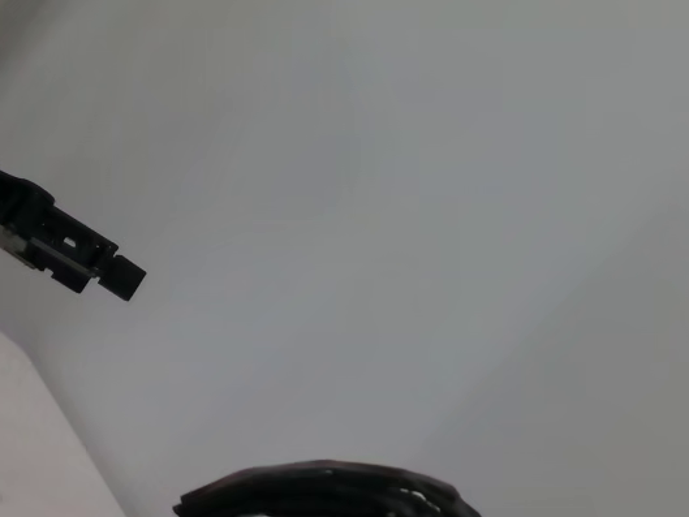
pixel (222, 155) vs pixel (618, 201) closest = pixel (618, 201)
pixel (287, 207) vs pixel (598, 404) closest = pixel (598, 404)
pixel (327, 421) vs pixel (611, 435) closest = pixel (611, 435)
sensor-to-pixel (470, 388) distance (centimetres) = 51.8
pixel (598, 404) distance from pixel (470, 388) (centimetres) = 8.3
